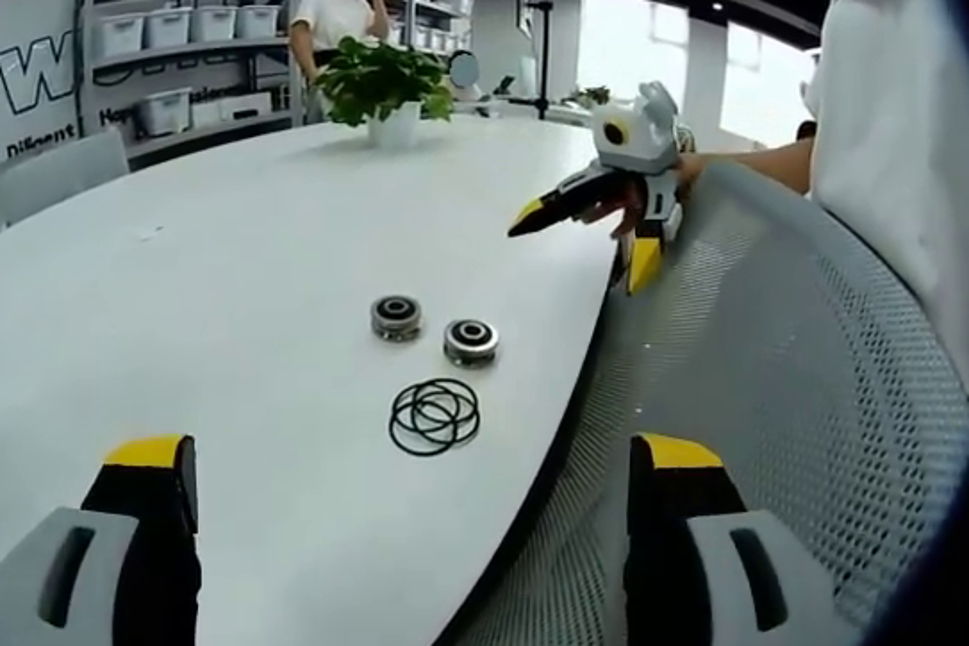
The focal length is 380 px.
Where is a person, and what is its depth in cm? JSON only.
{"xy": [343, 13], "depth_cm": 153.2}
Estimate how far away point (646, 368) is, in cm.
23.6
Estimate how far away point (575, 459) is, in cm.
21.1
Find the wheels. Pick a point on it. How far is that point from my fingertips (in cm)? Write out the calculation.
Where the fingertips would meet: pixel (440, 447), depth ~ 11.6 cm
Wheels: pixel (397, 318), depth ~ 29.8 cm
Forward = object depth - fingertip depth = 29.8 - 11.6 = 18.2 cm
Right of the fingertips ~ -2.9 cm
Down from the fingertips ~ -2.0 cm
Distance = sqrt(forward**2 + right**2 + down**2) = sqrt(18.2**2 + (-2.9)**2 + (-2.0)**2) = 18.5 cm
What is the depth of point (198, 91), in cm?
219.3
